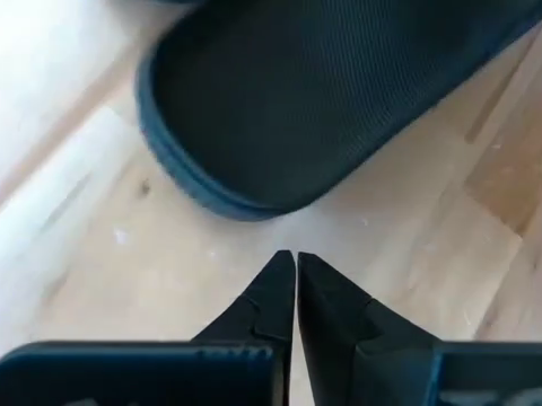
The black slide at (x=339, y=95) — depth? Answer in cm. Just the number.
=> 13.4
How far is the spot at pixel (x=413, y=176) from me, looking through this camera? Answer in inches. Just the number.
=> 6.3
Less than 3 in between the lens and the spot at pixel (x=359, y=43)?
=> No.
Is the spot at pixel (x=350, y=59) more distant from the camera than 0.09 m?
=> Yes.
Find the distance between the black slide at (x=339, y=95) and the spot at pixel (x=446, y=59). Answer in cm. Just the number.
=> 4.6
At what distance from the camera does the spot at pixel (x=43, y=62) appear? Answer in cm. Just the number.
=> 13.5
